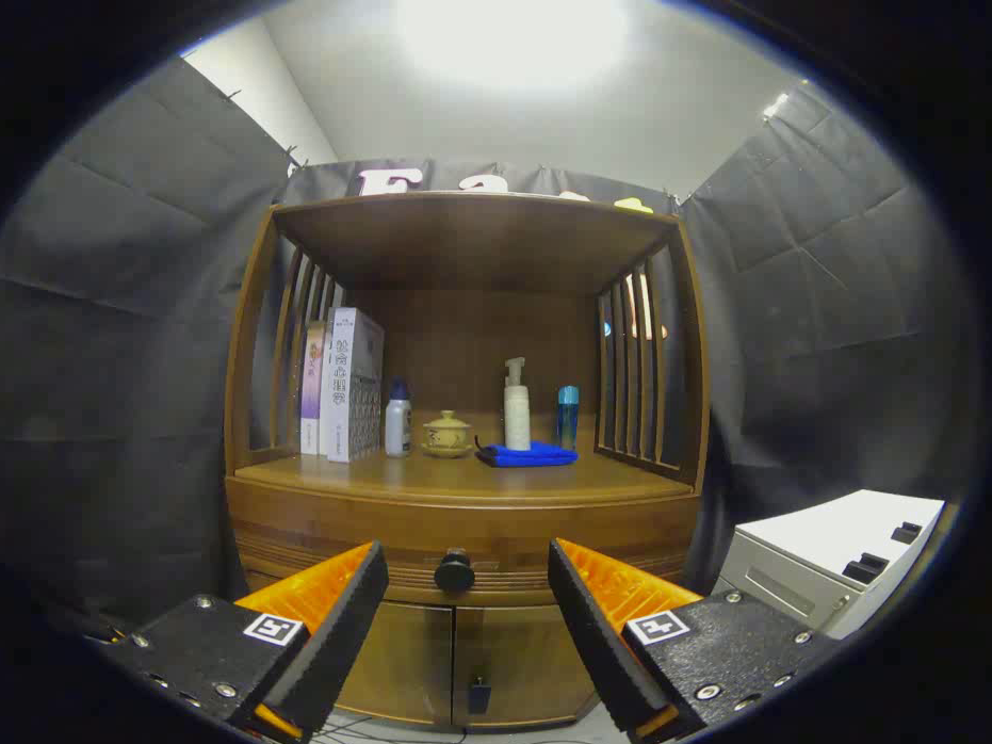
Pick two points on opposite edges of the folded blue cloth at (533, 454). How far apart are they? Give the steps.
Actual size ≈ 16.2 cm
Opposite edges: (475, 454), (578, 454)
Size in the image = 578 - 475 = 103 px
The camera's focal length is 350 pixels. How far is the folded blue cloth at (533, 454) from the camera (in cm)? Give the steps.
Depth = focal length * actual size / size in the image = 350 * 16.2 / 103 = 55.0 cm
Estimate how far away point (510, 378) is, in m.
0.624
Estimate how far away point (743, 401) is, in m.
0.906
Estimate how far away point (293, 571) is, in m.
0.320
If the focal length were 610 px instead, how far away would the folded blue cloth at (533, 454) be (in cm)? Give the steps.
Depth = focal length * actual size / size in the image = 610 * 16.2 / 103 = 95.9 cm
